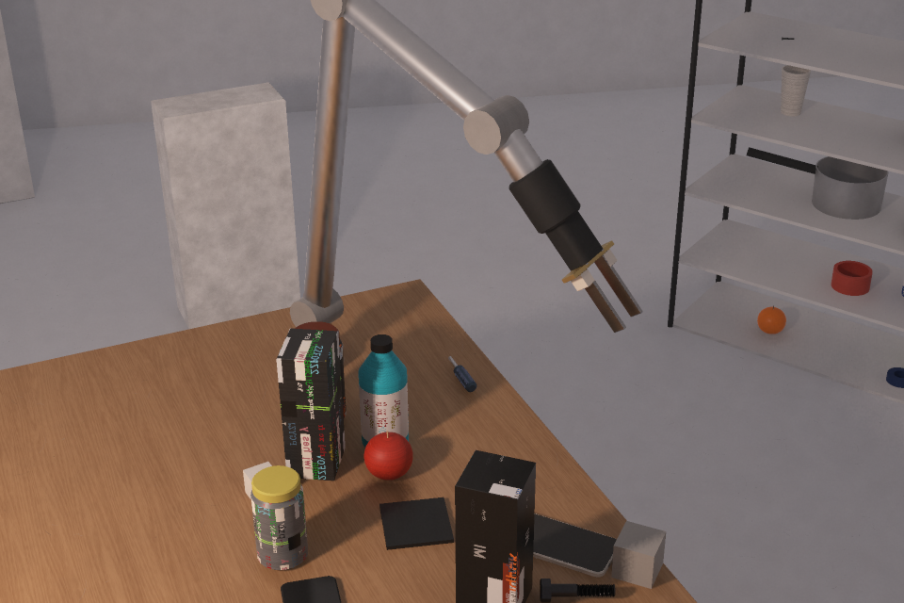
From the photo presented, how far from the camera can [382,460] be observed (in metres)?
1.751

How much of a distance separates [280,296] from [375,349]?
1802 mm

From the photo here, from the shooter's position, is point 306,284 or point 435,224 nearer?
point 306,284

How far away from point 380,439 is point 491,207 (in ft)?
7.888

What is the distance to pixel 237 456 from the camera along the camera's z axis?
1.836 metres

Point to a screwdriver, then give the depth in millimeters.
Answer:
[463,376], 1976 millimeters

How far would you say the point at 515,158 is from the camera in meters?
1.580

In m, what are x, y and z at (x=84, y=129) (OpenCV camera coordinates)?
(-1.316, -0.615, 4.686)

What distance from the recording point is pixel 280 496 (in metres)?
1.570

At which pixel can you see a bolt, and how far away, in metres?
(573, 590), 1.572 metres

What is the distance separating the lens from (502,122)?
5.121 ft

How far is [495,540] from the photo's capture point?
4.877ft

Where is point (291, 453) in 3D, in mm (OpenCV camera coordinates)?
(-217, 206, 1771)

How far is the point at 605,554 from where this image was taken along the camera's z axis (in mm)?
1641

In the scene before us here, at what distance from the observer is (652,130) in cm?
464.0

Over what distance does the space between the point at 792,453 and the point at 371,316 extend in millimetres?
1275

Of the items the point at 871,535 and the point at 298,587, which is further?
the point at 871,535

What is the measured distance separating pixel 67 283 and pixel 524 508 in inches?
99.80

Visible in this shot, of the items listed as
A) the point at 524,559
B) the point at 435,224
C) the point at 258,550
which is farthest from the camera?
the point at 435,224
